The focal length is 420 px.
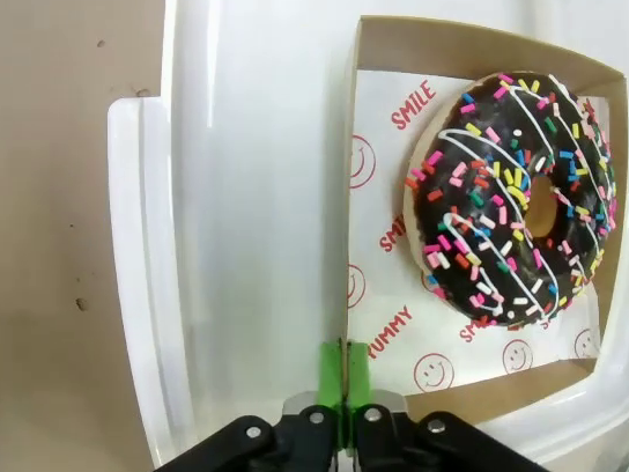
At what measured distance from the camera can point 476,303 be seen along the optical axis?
123 millimetres

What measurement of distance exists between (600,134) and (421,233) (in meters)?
0.081

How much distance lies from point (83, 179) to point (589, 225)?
176 millimetres

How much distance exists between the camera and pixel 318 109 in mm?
136

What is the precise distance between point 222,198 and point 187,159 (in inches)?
0.68

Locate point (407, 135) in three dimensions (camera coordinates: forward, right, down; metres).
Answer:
(0.142, 0.033, -0.035)

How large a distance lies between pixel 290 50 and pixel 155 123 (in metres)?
0.053

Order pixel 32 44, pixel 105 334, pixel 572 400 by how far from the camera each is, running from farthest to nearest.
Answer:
1. pixel 572 400
2. pixel 105 334
3. pixel 32 44

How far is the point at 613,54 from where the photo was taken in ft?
0.522

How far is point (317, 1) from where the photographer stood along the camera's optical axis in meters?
0.128

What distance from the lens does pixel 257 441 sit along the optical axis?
84 millimetres

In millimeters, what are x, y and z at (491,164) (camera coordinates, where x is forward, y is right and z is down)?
(114, 52, -21)

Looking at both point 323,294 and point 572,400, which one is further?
point 572,400

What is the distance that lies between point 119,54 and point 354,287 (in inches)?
4.58

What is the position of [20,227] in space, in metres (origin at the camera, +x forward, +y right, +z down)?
(0.124, -0.106, -0.003)

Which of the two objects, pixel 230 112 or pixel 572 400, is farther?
pixel 572 400

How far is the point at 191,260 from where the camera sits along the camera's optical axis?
0.136 meters

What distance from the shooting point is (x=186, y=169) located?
0.424ft

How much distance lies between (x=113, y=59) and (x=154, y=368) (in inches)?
3.95

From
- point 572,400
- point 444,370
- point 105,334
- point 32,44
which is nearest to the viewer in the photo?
point 32,44

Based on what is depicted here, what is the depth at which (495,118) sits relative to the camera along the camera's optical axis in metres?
0.114

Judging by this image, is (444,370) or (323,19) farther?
(444,370)

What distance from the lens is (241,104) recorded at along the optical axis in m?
0.130
